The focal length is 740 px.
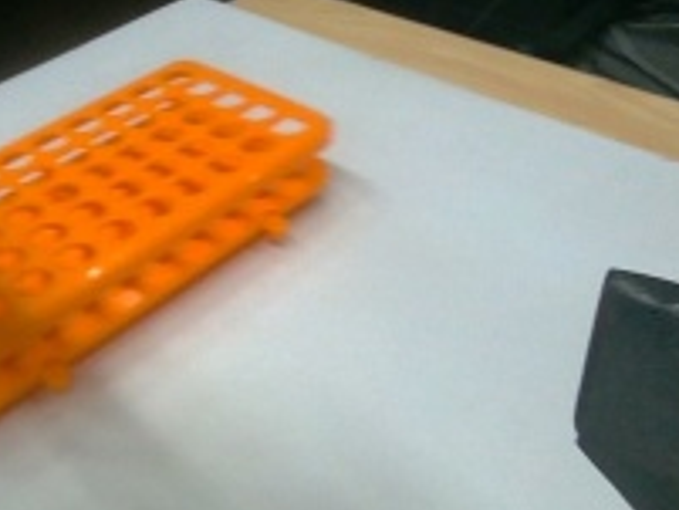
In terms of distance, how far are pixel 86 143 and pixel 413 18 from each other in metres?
1.409

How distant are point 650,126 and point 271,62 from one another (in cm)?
24.8

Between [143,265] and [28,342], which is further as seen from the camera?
[143,265]

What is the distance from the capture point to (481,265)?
375 millimetres

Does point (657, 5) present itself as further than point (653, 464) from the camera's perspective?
Yes

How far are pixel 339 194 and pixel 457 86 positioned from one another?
0.167 m

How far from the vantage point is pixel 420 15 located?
65.63 inches

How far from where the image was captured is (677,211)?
16.00 inches

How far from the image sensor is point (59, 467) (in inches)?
10.97

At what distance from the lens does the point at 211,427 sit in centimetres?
29.7

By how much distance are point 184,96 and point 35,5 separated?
897mm

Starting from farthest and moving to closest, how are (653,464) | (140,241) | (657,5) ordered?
1. (657,5)
2. (140,241)
3. (653,464)

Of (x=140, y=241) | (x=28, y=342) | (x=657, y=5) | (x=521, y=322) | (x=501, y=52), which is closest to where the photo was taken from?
(x=28, y=342)

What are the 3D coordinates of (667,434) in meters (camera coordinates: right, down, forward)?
(0.034, 0.019, 0.085)

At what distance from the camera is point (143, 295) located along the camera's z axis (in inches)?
12.80

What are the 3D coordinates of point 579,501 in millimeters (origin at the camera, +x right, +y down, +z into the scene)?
(83, 88, 281)

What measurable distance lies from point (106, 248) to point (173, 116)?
0.366 ft

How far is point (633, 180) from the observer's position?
0.426m

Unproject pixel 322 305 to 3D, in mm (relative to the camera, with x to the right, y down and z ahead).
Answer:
(-10, 24, 351)

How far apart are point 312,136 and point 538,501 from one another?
7.69 inches

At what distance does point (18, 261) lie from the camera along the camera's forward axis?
11.90 inches

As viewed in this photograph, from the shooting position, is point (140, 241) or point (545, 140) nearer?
point (140, 241)

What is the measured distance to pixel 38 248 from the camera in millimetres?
305
